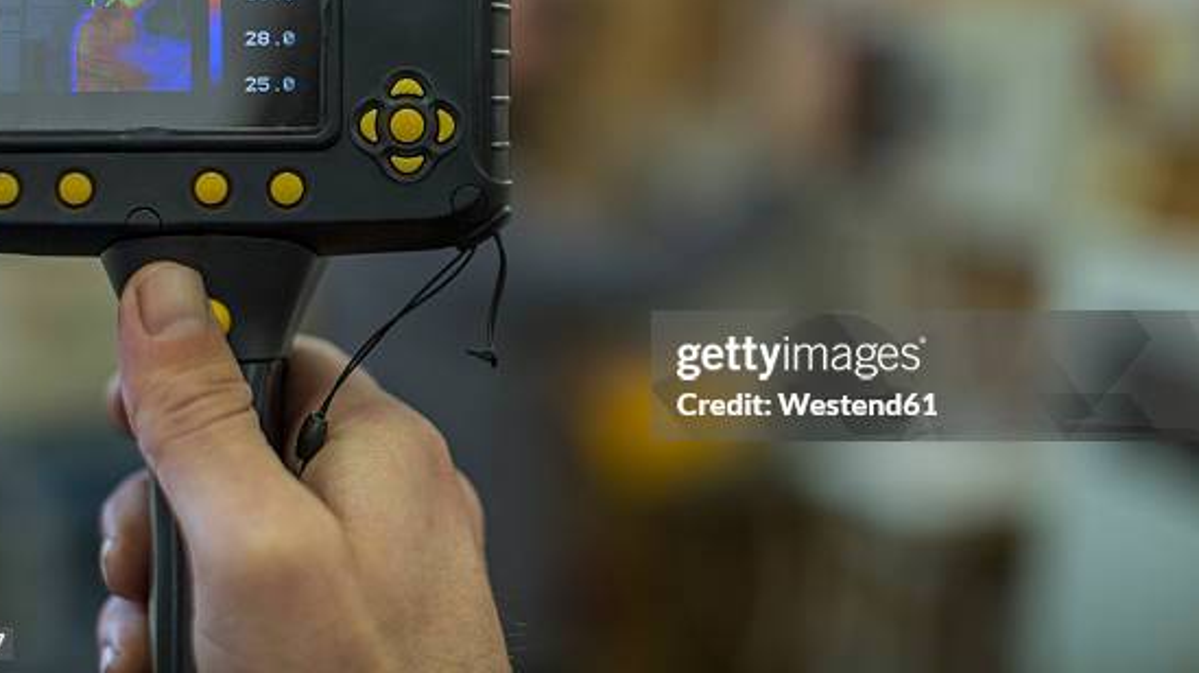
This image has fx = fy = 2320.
Need depth of the point at 86,12 from the camera.
=> Depth: 53.9 centimetres.
How far do you reckon the black camera housing at 359,64 is from the point at 319,92?
=> 1.2 centimetres or so.
camera to the black camera housing distance pls
=> It's about 53.7 centimetres away.
What's the straight distance from the point at 86,12 over to the black strap cord at 372,341?
=> It comes to 10.3 centimetres.
Is the point at 804,352 farther from the camera than the point at 267,287?
=> yes
